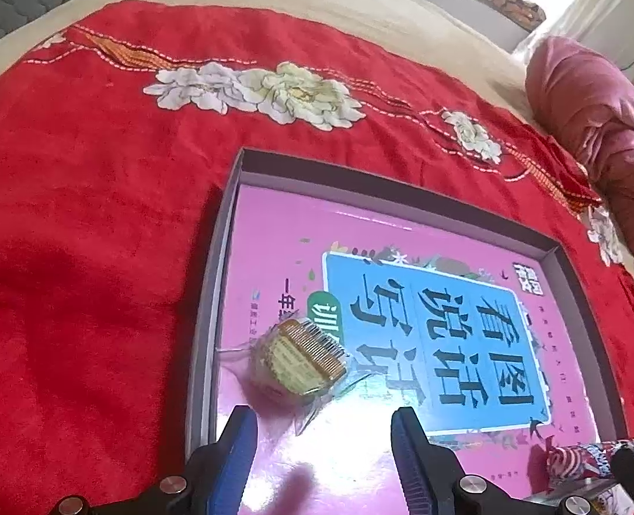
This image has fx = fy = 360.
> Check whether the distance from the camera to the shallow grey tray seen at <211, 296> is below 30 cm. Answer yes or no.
Yes
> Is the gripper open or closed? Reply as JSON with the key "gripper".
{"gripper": "open"}
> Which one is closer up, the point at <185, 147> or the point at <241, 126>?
point at <185, 147>
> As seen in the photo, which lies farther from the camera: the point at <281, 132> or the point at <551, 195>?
point at <551, 195>
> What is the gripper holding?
The gripper isn't holding anything.
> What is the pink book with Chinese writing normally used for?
It is normally used by schoolchildren to practise describing and writing about pictures.
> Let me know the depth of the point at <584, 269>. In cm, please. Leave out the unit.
33.6
